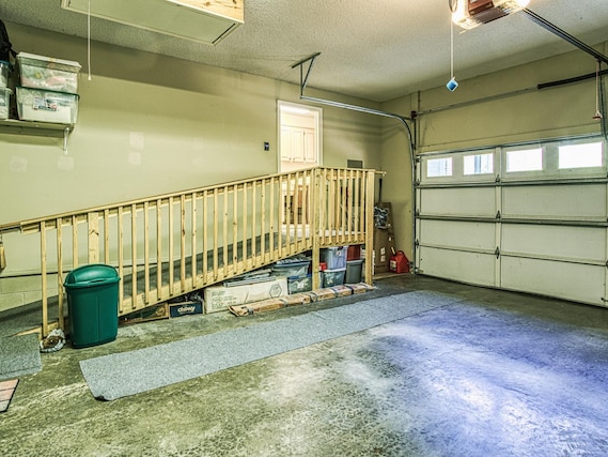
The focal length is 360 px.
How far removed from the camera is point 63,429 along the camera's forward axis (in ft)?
6.94

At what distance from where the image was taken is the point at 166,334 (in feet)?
12.3

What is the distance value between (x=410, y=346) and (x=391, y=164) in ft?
16.4

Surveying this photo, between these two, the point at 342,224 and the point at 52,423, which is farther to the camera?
the point at 342,224

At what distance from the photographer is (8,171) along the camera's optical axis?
4134 millimetres

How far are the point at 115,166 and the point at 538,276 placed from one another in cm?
636

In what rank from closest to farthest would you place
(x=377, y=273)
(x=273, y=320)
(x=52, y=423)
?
(x=52, y=423)
(x=273, y=320)
(x=377, y=273)

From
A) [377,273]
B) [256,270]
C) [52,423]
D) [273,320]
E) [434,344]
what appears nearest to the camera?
[52,423]

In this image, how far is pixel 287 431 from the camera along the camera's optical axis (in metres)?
2.10

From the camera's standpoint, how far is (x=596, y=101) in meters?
4.85

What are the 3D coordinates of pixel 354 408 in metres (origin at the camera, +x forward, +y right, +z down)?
(2.36, 0.33, 1.19)

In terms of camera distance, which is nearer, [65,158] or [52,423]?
[52,423]

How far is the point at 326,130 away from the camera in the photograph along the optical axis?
6.97m

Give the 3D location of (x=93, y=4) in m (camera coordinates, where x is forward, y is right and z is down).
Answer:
(3.03, -1.80, -1.91)

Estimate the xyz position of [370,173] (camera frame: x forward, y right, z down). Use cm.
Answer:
(587, 109, -90)

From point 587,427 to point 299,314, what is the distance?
2.92 metres

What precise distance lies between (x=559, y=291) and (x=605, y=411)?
11.3ft

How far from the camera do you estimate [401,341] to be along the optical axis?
11.6 feet

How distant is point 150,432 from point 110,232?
3.32 metres

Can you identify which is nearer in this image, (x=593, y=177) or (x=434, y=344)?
(x=434, y=344)

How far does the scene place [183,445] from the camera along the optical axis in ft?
6.47

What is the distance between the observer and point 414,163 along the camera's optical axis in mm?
7162

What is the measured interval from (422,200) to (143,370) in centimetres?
577
